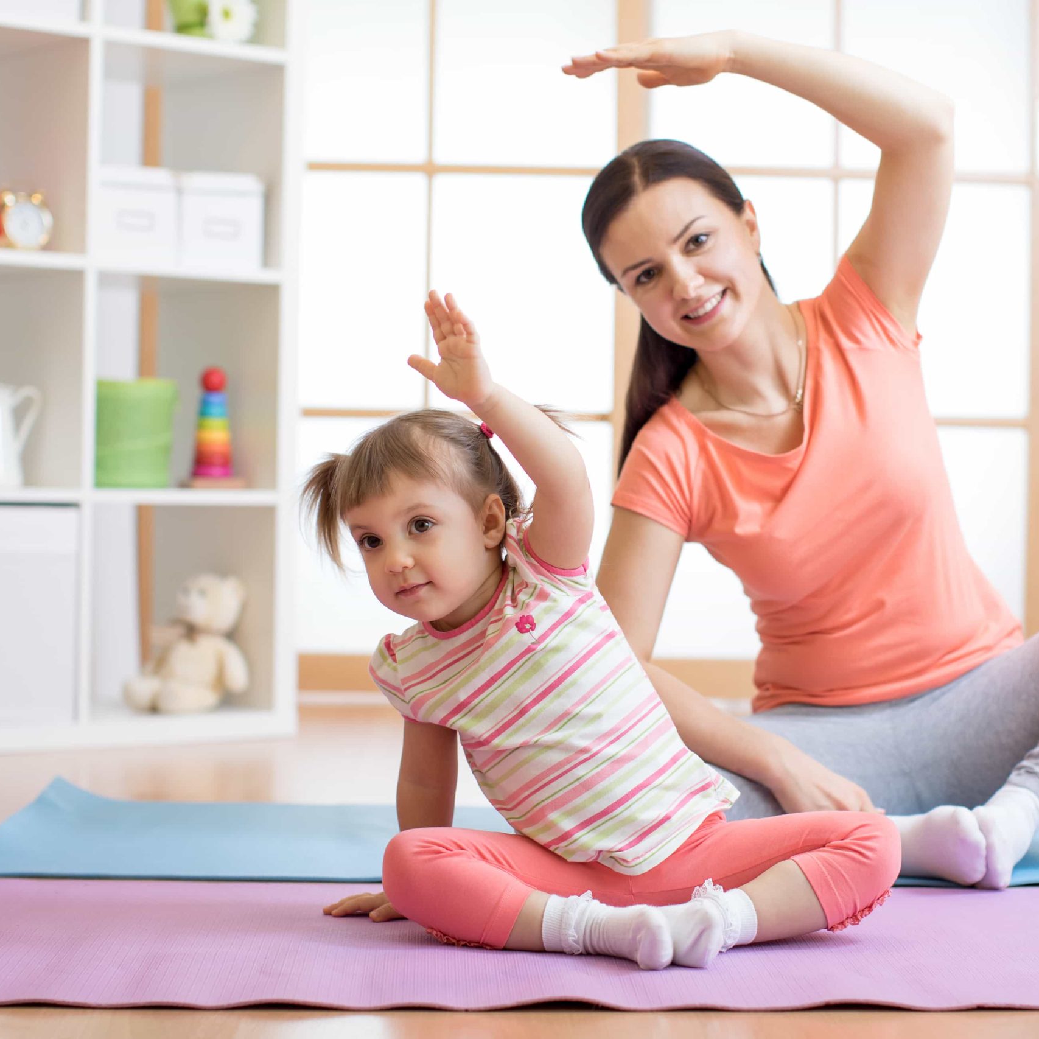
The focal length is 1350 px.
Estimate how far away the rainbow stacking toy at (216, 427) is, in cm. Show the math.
Opposite edges: (213, 366), (216, 487)
Real size ≈ 22.7 cm
Apparent size = √((216 − 213)² + (487 − 366)²) = 121 px
Distance = focal length × real size ÷ apparent size = 1350 × 22.7 ÷ 121 = 253.3 cm
